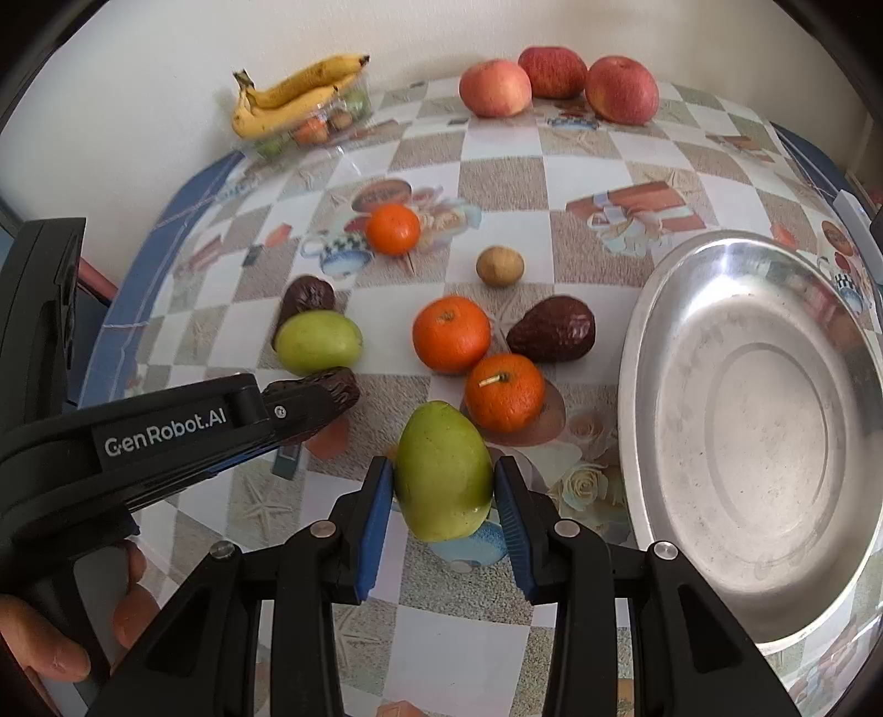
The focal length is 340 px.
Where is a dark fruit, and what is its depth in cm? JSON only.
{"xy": [556, 330], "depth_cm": 14.8}
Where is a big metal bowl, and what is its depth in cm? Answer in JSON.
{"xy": [728, 401], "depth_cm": 13.9}
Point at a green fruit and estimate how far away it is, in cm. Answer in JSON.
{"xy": [442, 459], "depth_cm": 11.4}
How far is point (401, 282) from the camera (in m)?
0.220
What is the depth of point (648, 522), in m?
0.107
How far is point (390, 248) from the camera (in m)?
0.212
